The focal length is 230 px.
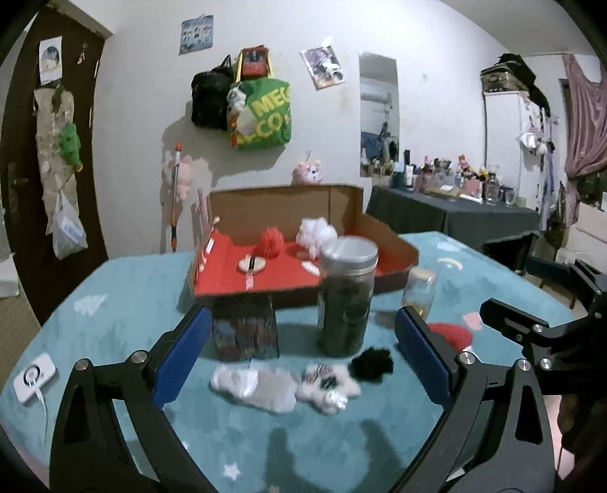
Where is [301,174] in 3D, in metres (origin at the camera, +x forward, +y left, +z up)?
(1.235, 0.000, 0.367)

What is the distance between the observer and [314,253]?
45.8cm

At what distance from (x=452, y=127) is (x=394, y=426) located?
194.6cm

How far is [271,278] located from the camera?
15.83 inches

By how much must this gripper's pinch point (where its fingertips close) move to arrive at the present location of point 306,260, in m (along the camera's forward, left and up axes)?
(0.338, -0.010, -0.002)

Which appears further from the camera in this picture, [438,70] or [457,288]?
[438,70]

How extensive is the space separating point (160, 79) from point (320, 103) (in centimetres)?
97.0

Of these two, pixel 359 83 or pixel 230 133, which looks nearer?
pixel 230 133

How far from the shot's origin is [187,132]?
1088mm

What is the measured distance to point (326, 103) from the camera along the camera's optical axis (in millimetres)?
1183

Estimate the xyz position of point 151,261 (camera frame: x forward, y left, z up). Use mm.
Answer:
(466, 350, -45)

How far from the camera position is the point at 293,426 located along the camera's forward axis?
0.518 ft

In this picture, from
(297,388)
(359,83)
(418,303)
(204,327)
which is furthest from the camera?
(359,83)

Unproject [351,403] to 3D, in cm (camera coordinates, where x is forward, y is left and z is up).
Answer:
(18.0, -4.7, -15.3)

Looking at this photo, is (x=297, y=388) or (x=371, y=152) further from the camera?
(x=371, y=152)

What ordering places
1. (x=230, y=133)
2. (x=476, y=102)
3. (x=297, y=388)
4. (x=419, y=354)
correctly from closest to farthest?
1. (x=419, y=354)
2. (x=297, y=388)
3. (x=230, y=133)
4. (x=476, y=102)

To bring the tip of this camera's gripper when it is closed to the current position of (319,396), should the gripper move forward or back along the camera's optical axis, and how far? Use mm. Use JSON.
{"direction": "forward", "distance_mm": 48}

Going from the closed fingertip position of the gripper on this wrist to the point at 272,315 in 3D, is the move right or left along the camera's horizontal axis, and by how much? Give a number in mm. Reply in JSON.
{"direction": "left", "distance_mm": 28}

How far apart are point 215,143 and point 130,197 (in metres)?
0.628

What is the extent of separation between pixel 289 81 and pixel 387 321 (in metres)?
1.307

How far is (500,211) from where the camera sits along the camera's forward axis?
919mm

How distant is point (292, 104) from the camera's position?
1.151m

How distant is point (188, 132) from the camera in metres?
1.089

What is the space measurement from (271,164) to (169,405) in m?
1.245

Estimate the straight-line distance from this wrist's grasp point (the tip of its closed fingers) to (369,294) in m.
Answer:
0.111

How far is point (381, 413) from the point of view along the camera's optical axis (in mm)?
165
